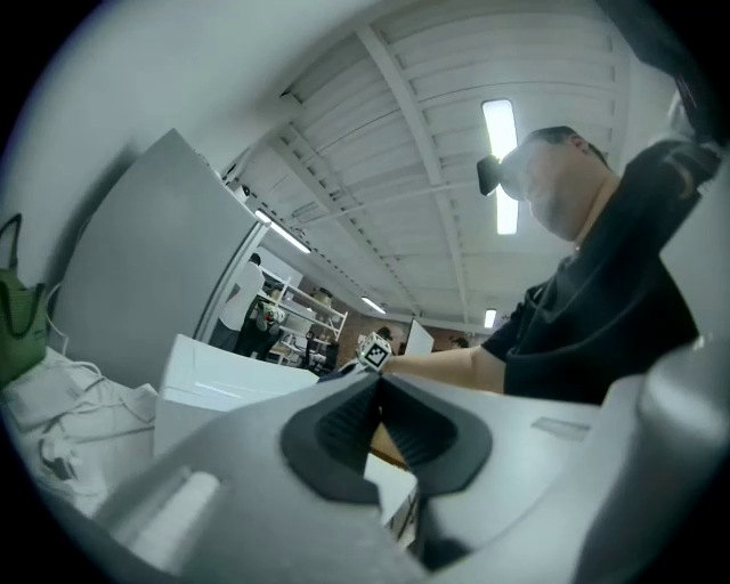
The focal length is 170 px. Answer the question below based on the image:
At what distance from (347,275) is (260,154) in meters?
3.06

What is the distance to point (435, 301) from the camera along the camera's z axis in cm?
413.1

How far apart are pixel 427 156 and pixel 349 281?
3328mm

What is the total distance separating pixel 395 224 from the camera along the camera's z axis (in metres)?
2.29

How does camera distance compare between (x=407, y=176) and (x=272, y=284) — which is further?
(x=272, y=284)

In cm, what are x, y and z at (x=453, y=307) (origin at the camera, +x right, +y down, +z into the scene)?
(209.7, 46.1, 406.9)

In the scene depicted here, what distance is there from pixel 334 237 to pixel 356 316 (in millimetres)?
2273

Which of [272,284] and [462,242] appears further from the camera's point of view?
[272,284]

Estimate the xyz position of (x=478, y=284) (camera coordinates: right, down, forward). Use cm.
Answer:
(202.6, -8.4, 291.0)

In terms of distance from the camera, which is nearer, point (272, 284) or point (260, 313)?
point (260, 313)

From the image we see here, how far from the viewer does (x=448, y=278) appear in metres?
3.07

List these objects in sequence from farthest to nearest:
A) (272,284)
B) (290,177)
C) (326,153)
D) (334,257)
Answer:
(334,257)
(272,284)
(290,177)
(326,153)

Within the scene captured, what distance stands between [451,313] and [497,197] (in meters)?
3.51

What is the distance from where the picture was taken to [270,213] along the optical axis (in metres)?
2.85

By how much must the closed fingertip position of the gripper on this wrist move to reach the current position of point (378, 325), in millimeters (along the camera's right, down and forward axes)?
(205, 884, 4233)

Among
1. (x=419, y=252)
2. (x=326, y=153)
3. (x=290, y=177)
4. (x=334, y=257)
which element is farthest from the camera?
(x=334, y=257)

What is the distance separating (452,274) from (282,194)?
314.1cm

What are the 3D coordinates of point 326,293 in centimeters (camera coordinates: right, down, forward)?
(-95.4, 10.2, 375.3)

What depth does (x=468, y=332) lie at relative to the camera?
4.01m

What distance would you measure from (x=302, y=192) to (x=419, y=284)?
2805mm

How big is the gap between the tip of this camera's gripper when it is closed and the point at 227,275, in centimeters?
68.0

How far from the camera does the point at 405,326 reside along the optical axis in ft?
13.90

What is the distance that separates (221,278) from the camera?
1.686 feet

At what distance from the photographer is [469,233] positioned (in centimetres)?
197.1

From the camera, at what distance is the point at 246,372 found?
32.3 centimetres

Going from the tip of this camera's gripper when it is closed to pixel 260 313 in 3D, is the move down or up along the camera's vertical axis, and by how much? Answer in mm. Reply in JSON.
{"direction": "down", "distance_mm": 203}

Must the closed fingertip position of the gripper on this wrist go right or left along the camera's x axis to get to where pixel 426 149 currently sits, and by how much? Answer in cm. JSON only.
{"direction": "right", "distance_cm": 44.0}
